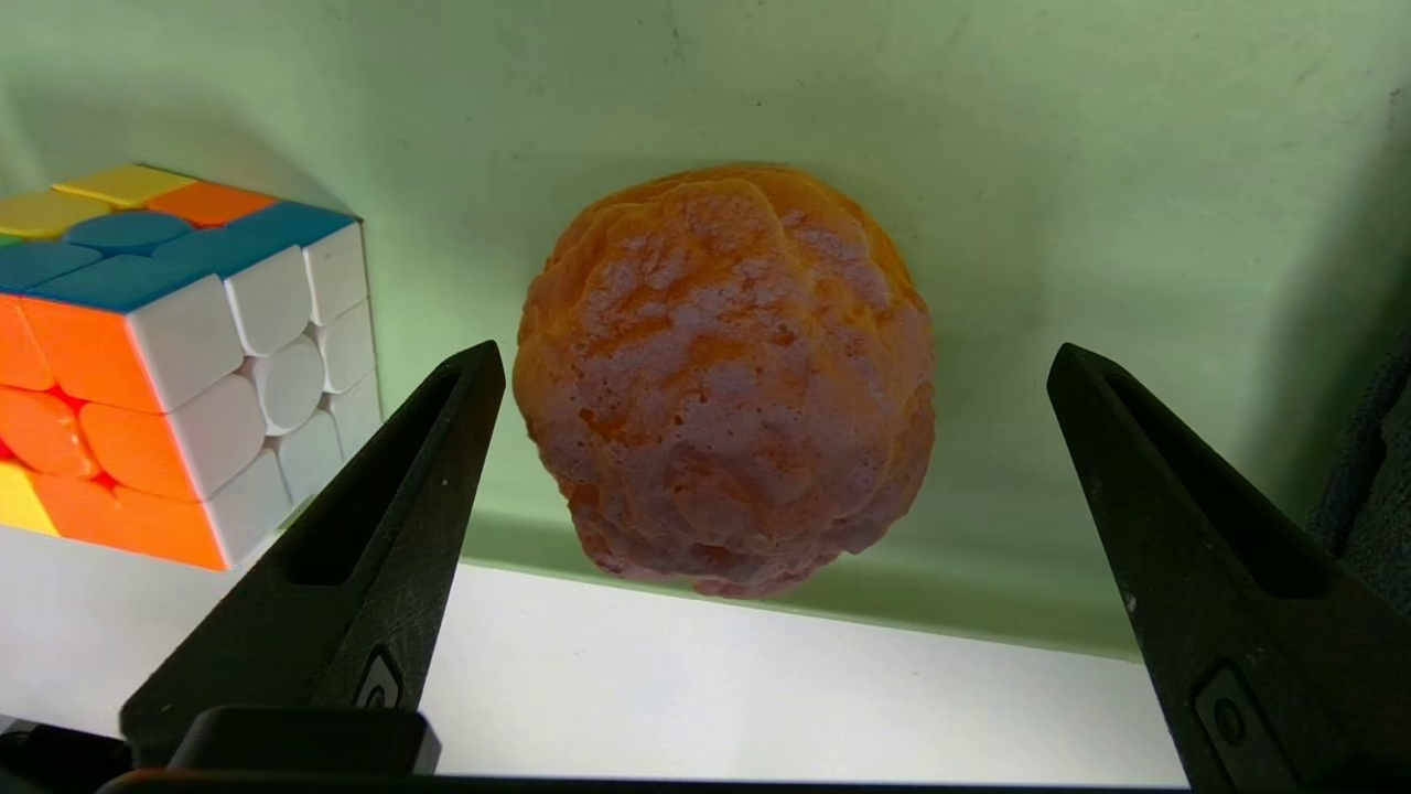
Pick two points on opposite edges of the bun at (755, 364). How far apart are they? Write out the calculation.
Physical size ≈ 5.8 cm
Edge pixels: (543, 466), (916, 288)
Size in the image = √((916 - 543)² + (466 - 288)²) = 413 px
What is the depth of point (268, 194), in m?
0.152
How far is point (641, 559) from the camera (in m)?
0.100
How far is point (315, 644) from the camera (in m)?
0.065
